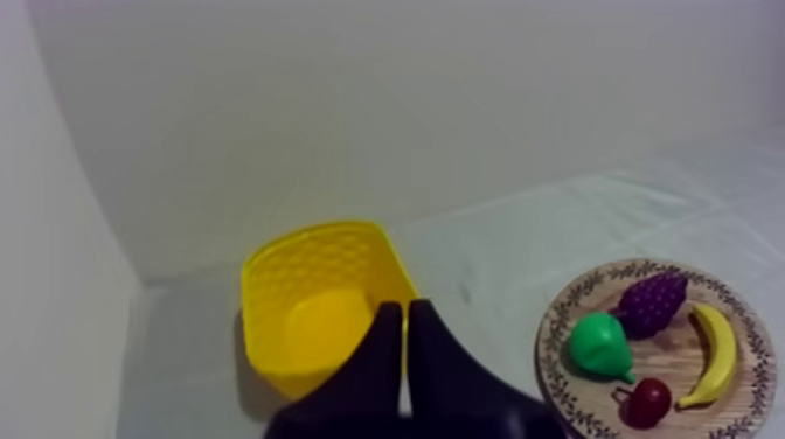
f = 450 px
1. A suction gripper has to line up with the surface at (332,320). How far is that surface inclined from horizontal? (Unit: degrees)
1
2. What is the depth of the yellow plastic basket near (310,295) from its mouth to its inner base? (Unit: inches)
4
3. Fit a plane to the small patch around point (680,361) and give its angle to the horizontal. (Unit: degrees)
1
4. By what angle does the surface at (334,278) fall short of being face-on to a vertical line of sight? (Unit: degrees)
76
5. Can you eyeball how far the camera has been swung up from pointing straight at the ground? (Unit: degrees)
55
